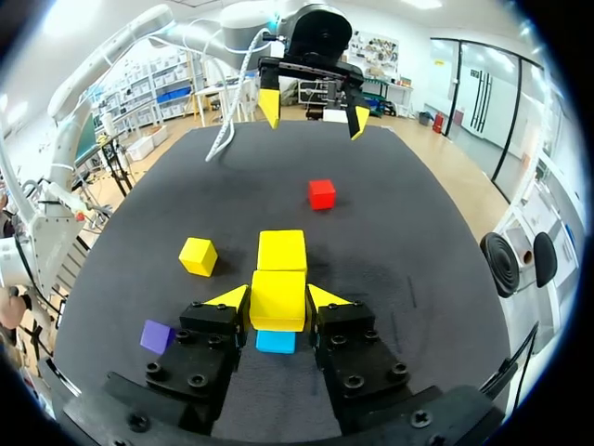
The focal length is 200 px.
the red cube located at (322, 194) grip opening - 3.6 cm
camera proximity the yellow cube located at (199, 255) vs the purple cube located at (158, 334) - The purple cube
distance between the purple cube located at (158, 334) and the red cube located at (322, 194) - 25.1 cm
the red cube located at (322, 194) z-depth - 26.0 cm
